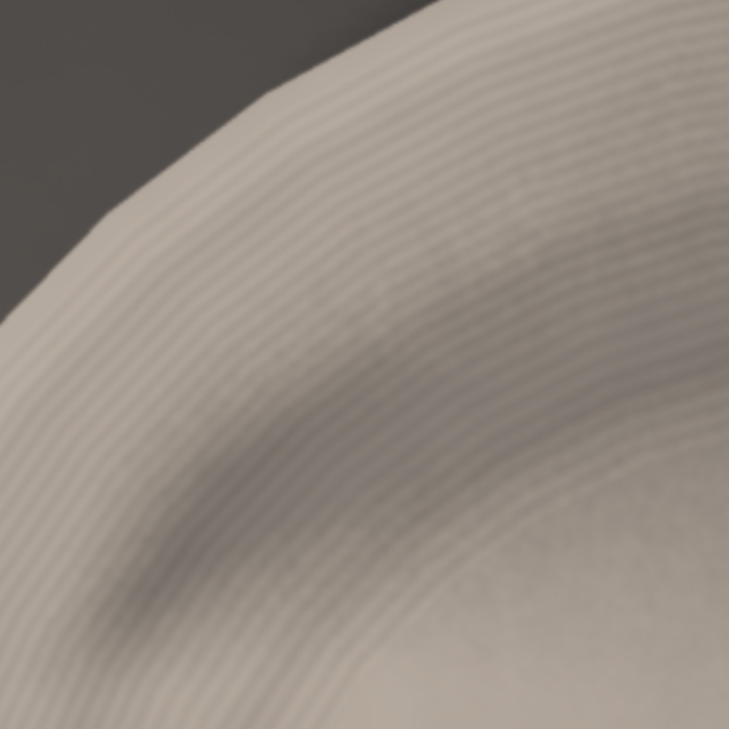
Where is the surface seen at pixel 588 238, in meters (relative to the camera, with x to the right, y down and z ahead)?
(0.025, -0.014, 0.149)

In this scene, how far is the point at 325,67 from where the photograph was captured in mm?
149

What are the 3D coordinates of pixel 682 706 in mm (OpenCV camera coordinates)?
(34, 37, 139)

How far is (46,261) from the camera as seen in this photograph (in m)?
0.169

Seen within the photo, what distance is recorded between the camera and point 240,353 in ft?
0.478

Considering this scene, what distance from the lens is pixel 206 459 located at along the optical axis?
0.472 feet

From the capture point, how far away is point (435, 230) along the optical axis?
5.84 inches

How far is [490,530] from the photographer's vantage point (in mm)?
147

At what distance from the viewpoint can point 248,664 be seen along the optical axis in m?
0.142

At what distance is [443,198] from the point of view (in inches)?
5.84

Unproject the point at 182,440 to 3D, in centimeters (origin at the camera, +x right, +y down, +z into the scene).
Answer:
(-2.1, 0.9, 14.4)

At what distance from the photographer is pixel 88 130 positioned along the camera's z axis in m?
0.175
